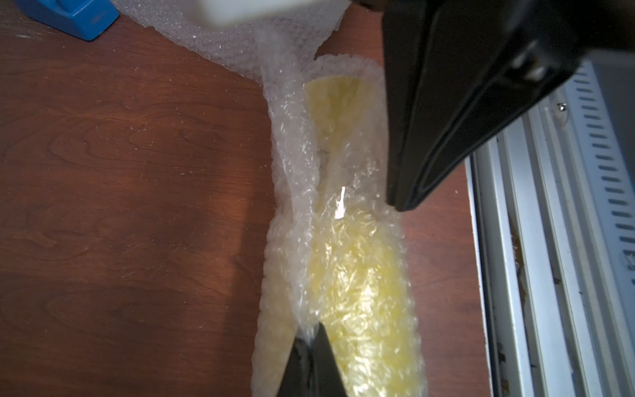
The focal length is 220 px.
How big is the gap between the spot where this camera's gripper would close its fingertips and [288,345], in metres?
0.019

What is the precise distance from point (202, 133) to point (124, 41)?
6.11 inches

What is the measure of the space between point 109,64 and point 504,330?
44.5cm

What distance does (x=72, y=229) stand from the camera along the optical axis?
18.6cm

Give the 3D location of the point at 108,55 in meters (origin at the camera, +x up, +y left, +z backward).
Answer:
(0.152, 0.227, -0.244)

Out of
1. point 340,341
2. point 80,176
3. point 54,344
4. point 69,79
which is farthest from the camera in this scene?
point 69,79

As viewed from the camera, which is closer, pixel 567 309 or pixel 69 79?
pixel 567 309

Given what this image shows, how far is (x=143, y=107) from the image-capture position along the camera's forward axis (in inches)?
8.81

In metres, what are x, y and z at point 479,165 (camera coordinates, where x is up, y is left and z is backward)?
(0.034, -0.163, -0.219)

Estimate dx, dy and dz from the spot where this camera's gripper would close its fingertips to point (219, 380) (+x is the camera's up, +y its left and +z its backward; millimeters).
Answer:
(-67, 67, -60)

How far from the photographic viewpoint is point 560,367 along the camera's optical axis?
163 mm

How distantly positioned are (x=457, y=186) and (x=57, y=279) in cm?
34.3

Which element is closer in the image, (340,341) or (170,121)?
(340,341)

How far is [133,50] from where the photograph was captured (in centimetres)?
24.7

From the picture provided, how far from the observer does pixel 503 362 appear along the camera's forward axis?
170 millimetres

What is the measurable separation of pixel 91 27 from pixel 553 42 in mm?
387

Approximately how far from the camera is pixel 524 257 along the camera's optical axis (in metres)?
0.187

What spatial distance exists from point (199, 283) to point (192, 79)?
0.638ft

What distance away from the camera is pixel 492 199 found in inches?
8.05

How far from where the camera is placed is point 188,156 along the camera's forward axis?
20.8 centimetres

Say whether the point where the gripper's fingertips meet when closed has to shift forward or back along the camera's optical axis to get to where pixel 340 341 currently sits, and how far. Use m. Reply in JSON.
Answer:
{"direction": "forward", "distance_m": 0.023}

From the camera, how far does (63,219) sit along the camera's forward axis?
0.189 meters

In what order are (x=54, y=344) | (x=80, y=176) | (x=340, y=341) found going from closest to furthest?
(x=340, y=341) < (x=54, y=344) < (x=80, y=176)

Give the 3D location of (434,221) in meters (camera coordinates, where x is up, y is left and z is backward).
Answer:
(-0.016, -0.105, -0.194)

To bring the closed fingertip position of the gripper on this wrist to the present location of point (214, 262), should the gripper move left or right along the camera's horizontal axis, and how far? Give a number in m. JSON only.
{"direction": "left", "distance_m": 0.080}

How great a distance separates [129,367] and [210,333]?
5.8 centimetres

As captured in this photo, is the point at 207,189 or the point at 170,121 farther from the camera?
the point at 170,121
